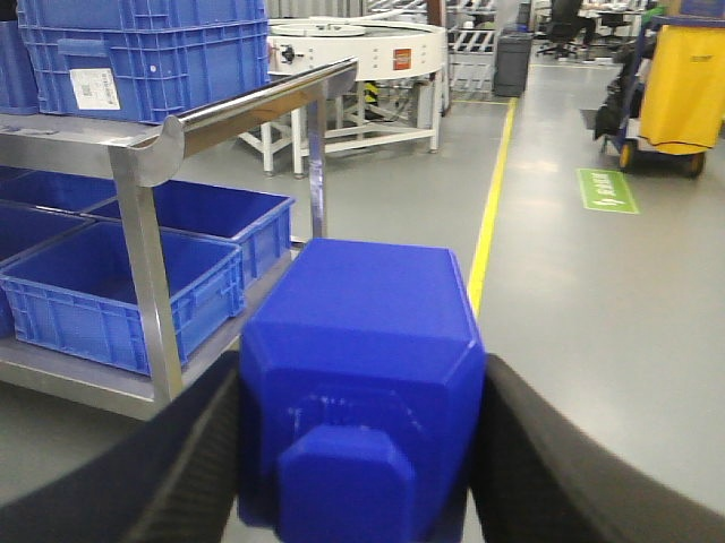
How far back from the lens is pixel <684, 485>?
1.42m
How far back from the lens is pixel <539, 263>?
2.51m
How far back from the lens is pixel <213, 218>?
1.68m
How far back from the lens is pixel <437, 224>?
2.87m
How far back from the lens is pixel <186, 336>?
1.15m
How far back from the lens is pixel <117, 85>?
1.04m
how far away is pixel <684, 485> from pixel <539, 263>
1.22m
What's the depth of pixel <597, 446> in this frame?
0.09m
